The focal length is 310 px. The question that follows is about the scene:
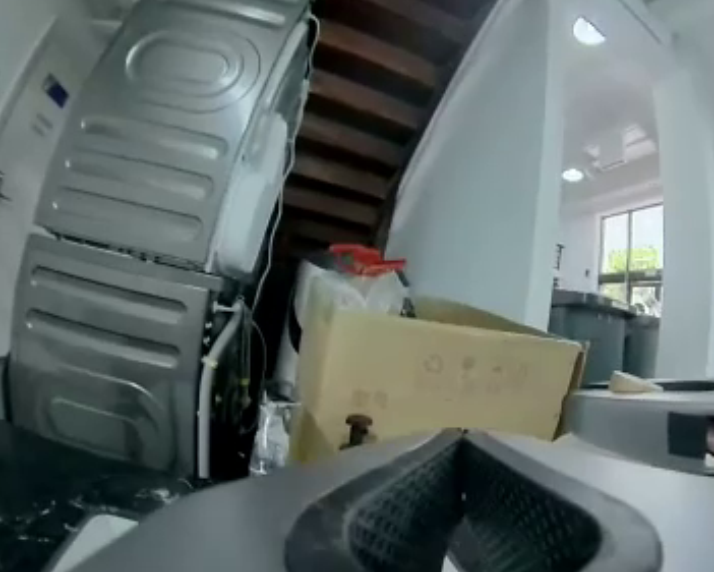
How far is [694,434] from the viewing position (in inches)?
2.63

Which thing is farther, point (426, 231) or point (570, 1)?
point (426, 231)

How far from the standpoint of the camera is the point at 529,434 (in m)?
0.513

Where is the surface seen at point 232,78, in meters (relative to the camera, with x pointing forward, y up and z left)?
(0.687, 0.487, 0.329)

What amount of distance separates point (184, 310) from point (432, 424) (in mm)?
555

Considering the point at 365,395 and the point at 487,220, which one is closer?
the point at 365,395

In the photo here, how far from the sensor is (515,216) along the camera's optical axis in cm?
90.0

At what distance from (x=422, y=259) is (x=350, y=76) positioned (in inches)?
44.48

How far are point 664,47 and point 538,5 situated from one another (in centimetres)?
71.2

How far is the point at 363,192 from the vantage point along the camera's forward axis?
2.121 metres

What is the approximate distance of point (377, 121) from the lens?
5.679 ft

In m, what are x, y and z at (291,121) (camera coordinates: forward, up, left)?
(1.062, 0.575, 0.256)

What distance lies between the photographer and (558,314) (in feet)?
3.081

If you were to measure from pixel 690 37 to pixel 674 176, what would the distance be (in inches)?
38.37

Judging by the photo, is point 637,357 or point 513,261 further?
point 637,357

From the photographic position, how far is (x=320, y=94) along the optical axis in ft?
5.243

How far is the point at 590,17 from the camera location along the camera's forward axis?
87.0 cm

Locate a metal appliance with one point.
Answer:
[157,229]
